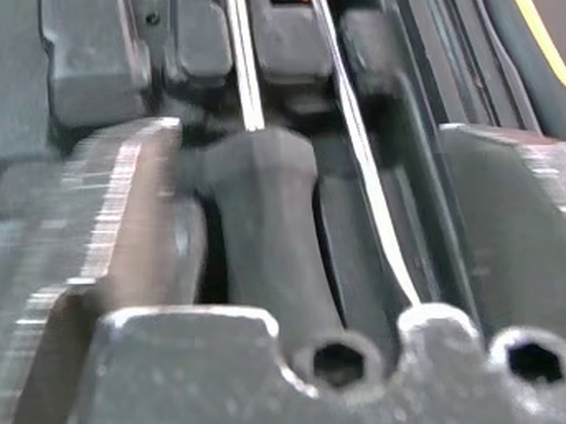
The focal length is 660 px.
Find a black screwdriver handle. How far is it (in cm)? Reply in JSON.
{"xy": [261, 174], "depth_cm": 13.6}
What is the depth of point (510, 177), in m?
0.084
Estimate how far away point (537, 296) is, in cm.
7.6
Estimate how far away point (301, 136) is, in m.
0.155
